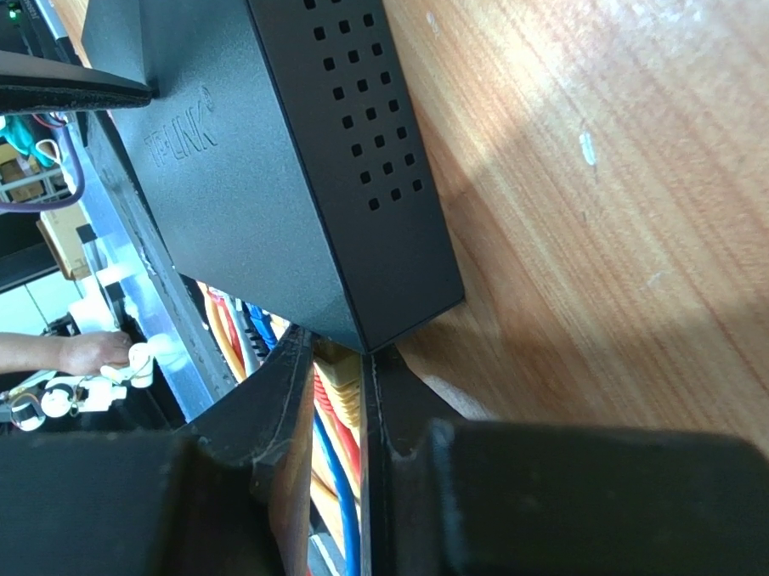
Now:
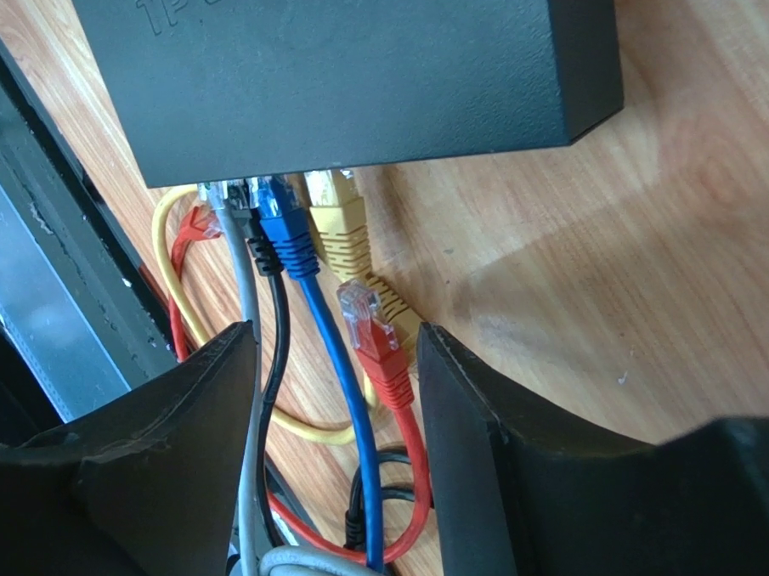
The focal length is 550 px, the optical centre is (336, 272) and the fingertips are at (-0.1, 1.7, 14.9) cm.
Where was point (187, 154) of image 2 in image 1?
[189, 255]
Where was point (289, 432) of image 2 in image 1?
[324, 496]
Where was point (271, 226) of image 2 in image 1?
[256, 324]
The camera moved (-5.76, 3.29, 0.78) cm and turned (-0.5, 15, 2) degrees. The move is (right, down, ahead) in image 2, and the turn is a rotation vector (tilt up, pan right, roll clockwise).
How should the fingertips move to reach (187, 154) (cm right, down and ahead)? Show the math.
Same point in image 1: (189, 255)
Lens distortion: small
With the camera's turn undone = (189, 255) rotated by (0.5, -15, -2) degrees = (18, 256)
Shift in x = 18 - 187 = -169 px
Pixels from centre = 18 - 336 = -318 px
Depth = (focal length * move right - pixels from centre * move ahead) / shift = (550 * (-5.76) - (-318) * 0.78) / (-169) = (-3168 - (-248.04)) / (-169) = -2919.96 / (-169) = 17.3 cm
Right of the camera = (x - centre x) * depth / focal length = (187 - 336) * 17.3 / 550 = -4.7 cm
Down from the camera = (y - centre y) * depth / focal length = (154 - 272) * 17.3 / 550 = -3.7 cm
Offset = (right, down, depth) - fingertips = (-4.7, -3.7, 17.3) - (-0.1, 1.7, 14.9) = (-4.6, -5.4, 2.4) cm
Is that point where the fingertips would close? no
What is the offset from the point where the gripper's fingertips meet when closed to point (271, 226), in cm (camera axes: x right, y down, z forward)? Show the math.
Same point in image 1: (256, 324)
Lens distortion: small
With the camera's turn undone = (256, 324) rotated by (0.5, -15, -2) degrees = (102, 329)
Shift in x = 102 - 271 = -169 px
Pixels from centre = 102 - 336 = -234 px
Depth = (focal length * move right - pixels from centre * move ahead) / shift = (550 * (-5.76) - (-234) * 0.78) / (-169) = (-3168 - (-182.52)) / (-169) = -2985.48 / (-169) = 17.7 cm
Right of the camera = (x - centre x) * depth / focal length = (271 - 336) * 17.7 / 550 = -2.1 cm
Down from the camera = (y - centre y) * depth / focal length = (226 - 272) * 17.7 / 550 = -1.5 cm
Offset = (right, down, depth) - fingertips = (-2.1, -1.5, 17.7) - (-0.1, 1.7, 14.9) = (-2.0, -3.2, 2.8) cm
Is that point where the fingertips would close? no
